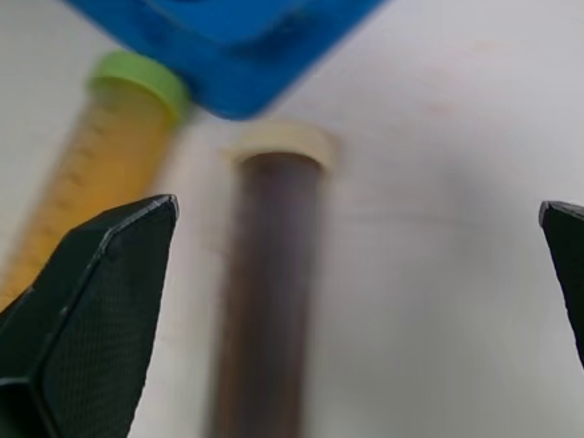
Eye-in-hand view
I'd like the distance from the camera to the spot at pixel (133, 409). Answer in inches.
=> Roughly 3 in from the viewpoint.
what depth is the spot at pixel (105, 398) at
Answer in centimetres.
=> It's roughly 7 cm from the lens.
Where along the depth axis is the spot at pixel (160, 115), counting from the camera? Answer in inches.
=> It's roughly 7 in from the lens.
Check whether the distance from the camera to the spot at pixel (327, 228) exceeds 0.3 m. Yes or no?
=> No
